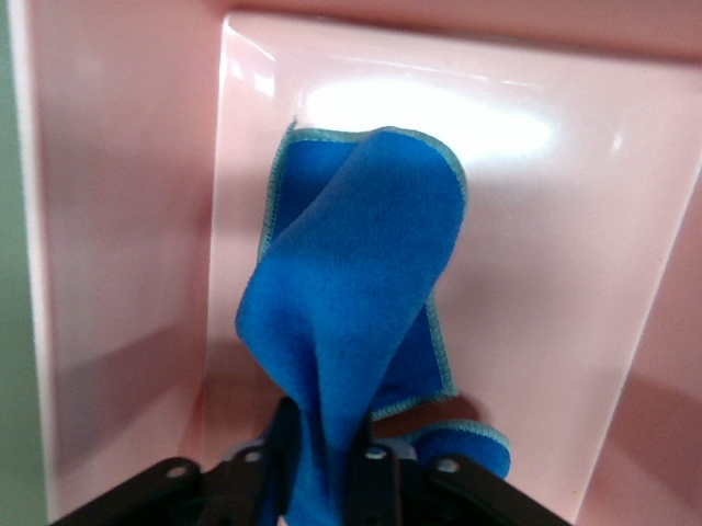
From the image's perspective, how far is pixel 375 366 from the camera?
0.133 m

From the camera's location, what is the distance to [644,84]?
180 mm

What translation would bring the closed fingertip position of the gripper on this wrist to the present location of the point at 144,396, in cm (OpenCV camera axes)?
(-8.1, -0.2, 2.1)

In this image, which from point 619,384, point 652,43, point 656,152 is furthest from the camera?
point 619,384

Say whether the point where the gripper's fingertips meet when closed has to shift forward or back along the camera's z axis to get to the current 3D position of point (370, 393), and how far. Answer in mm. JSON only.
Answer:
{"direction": "back", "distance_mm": 33}

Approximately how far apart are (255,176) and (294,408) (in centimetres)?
11.3

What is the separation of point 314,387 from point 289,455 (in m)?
0.022

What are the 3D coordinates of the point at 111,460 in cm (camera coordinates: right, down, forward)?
(-9.8, 7.9, 17.0)

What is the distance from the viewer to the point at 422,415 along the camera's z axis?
0.764 ft

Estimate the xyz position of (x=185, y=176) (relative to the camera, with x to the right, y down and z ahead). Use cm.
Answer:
(-7.4, -3.9, 18.6)

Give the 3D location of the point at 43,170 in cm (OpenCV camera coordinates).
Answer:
(-8.6, -2.6, 11.6)

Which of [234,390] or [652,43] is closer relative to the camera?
[652,43]

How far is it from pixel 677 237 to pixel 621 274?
0.093ft

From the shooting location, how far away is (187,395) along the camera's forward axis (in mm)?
223

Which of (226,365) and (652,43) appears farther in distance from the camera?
(226,365)

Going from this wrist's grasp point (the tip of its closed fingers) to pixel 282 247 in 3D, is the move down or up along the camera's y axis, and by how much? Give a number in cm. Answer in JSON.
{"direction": "up", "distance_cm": 6.6}

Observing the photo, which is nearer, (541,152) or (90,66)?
(90,66)

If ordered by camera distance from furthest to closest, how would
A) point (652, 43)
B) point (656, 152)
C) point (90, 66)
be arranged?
1. point (656, 152)
2. point (652, 43)
3. point (90, 66)

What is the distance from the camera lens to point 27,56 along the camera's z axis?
10.7cm

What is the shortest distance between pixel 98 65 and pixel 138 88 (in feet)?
0.062

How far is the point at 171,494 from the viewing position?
0.101 m

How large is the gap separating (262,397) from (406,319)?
13.1 cm

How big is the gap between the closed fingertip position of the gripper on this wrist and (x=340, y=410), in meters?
0.042

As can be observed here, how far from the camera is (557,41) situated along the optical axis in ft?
0.570

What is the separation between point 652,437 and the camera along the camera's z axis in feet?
0.643

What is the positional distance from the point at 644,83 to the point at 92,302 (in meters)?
0.235

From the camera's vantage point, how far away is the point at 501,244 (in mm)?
205
